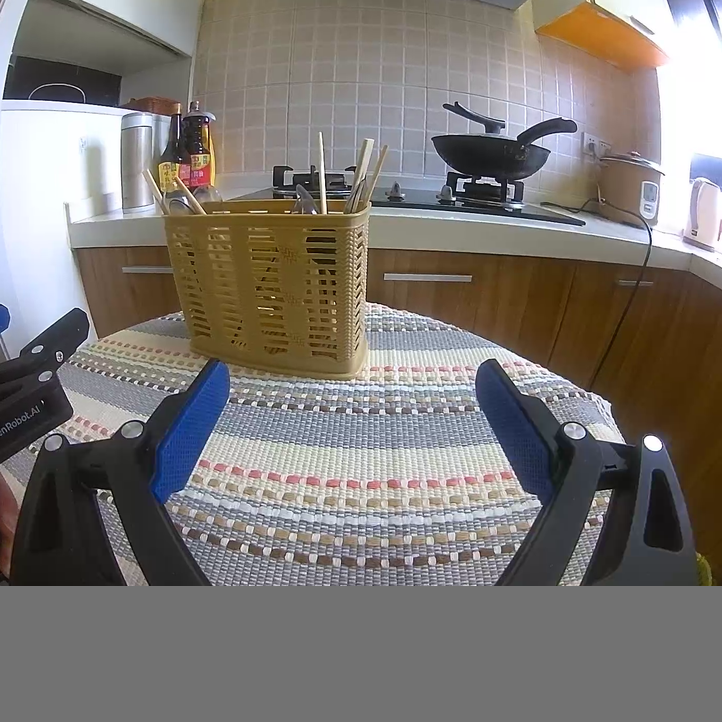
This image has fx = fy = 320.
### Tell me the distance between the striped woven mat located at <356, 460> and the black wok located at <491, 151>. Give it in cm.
65.8

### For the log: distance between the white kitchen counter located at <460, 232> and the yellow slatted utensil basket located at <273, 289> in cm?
31.7

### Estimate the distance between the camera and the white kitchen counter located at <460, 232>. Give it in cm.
46.2

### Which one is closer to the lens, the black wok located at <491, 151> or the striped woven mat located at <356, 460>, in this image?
striped woven mat

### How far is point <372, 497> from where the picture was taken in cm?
17.1

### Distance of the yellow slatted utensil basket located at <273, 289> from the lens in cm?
25.3

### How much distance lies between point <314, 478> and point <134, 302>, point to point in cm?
53.3

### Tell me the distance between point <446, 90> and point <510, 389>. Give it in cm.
108.3

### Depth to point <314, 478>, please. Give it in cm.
18.4

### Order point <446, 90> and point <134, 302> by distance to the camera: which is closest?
point <134, 302>

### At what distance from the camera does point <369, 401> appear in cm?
25.5

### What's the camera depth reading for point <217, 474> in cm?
17.7

